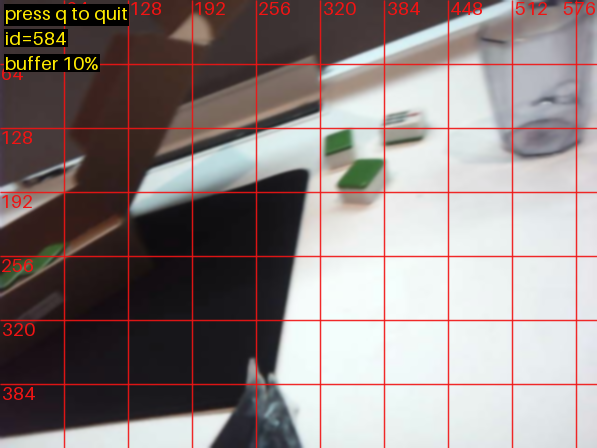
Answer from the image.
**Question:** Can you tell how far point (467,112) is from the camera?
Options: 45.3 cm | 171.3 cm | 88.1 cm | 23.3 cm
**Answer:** 45.3 cm

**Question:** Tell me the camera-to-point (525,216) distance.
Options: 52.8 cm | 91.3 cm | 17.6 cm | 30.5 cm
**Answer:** 30.5 cm

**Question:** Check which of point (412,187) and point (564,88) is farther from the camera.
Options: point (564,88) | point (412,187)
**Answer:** point (412,187)

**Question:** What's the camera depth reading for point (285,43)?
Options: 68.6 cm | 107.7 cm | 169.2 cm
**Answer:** 68.6 cm

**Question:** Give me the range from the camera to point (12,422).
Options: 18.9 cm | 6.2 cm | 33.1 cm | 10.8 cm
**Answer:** 33.1 cm

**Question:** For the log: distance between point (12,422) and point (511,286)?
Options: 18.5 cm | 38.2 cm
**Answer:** 38.2 cm

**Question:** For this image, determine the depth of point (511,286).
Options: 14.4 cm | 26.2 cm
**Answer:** 26.2 cm

